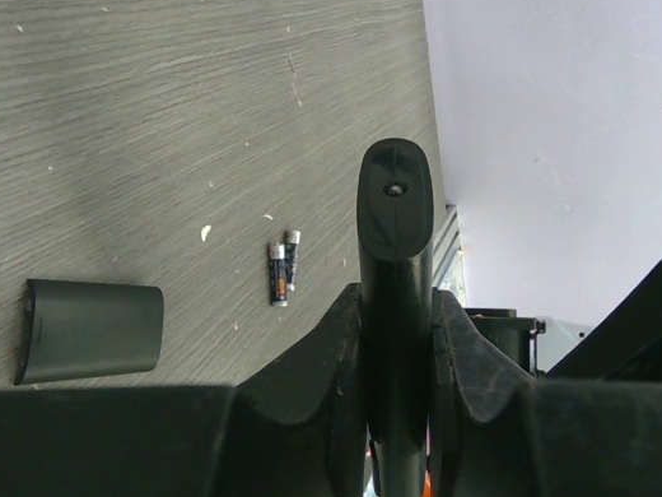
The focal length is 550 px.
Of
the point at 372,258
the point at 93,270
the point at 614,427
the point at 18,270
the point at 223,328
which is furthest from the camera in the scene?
the point at 223,328

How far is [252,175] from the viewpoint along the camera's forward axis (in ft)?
1.172

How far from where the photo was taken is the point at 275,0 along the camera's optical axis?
380 mm

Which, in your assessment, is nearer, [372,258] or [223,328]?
[372,258]

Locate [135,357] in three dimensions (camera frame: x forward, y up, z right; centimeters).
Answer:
(25.9, -4.8, -8.6)

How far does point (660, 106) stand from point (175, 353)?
0.664m

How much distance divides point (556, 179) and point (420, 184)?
718 mm

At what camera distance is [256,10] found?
14.14 inches

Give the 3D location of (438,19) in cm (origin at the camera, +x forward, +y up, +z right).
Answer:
(71.3, 30.7, 14.4)

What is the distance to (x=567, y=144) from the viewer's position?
721 millimetres

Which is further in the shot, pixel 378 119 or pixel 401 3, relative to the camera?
pixel 401 3

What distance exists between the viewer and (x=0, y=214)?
0.707ft

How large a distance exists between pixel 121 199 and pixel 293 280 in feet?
0.489

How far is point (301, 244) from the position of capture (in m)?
0.413

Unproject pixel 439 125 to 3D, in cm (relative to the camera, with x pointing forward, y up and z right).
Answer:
(77.2, 17.7, 15.7)

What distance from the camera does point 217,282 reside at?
1.074 ft

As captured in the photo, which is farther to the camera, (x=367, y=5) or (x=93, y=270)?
(x=367, y=5)

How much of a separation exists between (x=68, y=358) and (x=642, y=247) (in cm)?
75.0

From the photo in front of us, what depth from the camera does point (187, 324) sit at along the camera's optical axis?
0.306m

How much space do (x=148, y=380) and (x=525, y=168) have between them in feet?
2.056

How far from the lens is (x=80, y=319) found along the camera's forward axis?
0.238m

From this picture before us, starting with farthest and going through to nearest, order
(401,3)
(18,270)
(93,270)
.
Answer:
(401,3) → (93,270) → (18,270)

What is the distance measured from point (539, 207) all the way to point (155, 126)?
2.056ft
